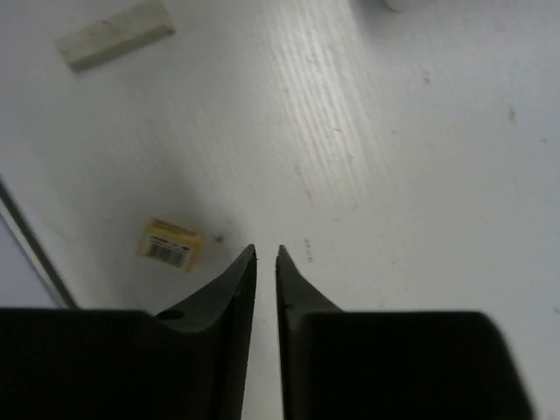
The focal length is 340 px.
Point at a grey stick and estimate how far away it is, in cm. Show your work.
Location: (115, 35)
Edge pixels: (64, 58), (168, 13)
Size in the image = sqrt((168 - 64)**2 + (58 - 13)**2) = 113 px
True size ~ 5.4 cm
Depth = focal length * true size / size in the image = 340 * 5.4 / 113 = 16.2 cm
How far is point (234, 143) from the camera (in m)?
0.197
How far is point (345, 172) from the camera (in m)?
0.209
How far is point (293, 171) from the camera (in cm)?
20.5
